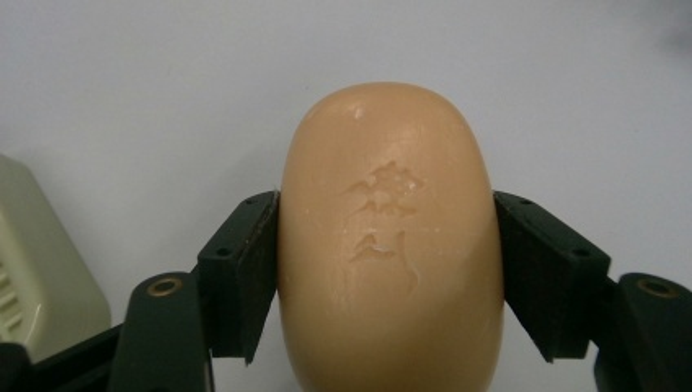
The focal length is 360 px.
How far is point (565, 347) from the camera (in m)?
0.070
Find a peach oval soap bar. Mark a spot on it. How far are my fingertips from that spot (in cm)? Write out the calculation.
Where the fingertips would meet: pixel (376, 219), depth ≈ 11.4 cm
Peach oval soap bar: pixel (390, 265), depth ≈ 7.5 cm
Forward = object depth - fingertip depth = 7.5 - 11.4 = -3.9 cm
Right of the fingertips ≈ 0.0 cm
Down from the fingertips ≈ 0.7 cm
Distance = sqrt(forward^2 + right^2 + down^2) = sqrt((-3.9)^2 + 0.0^2 + 0.7^2) = 4.0 cm
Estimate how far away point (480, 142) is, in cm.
17.8
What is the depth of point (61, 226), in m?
0.163
